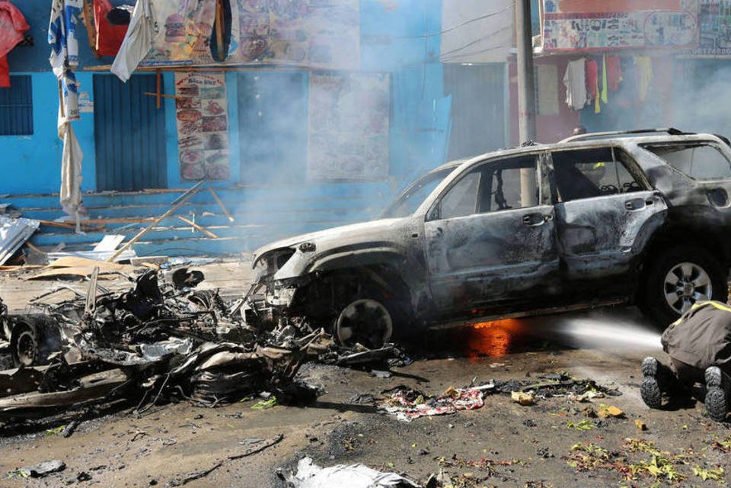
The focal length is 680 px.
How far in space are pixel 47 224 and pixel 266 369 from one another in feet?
32.8

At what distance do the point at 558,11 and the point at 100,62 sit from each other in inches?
392

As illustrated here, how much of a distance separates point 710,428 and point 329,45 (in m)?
12.2

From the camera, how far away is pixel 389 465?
153 inches

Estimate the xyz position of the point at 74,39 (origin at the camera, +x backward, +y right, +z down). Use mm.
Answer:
(-12172, -5220, -3664)

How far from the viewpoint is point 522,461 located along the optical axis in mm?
3947

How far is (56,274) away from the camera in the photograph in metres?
10.8

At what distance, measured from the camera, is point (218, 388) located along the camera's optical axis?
16.4 ft

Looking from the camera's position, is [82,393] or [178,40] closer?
[82,393]

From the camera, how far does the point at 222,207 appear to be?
46.0 feet

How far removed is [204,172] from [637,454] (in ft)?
40.2

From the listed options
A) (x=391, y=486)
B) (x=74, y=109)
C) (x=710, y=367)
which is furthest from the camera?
(x=74, y=109)

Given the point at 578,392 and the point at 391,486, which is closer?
the point at 391,486

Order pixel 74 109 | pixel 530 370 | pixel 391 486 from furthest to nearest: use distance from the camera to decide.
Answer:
pixel 74 109 > pixel 530 370 > pixel 391 486

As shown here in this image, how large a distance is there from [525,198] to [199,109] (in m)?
9.89

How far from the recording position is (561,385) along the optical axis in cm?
520

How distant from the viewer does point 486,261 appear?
19.9 feet

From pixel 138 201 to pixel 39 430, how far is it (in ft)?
32.8

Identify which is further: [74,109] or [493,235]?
[74,109]

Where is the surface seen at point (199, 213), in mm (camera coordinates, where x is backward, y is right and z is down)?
(-14055, -3443, -638)

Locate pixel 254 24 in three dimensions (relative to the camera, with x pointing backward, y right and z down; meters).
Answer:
(-14.40, -2.35, -4.64)

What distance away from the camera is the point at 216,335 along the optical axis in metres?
5.68

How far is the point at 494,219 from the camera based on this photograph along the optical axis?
611 centimetres
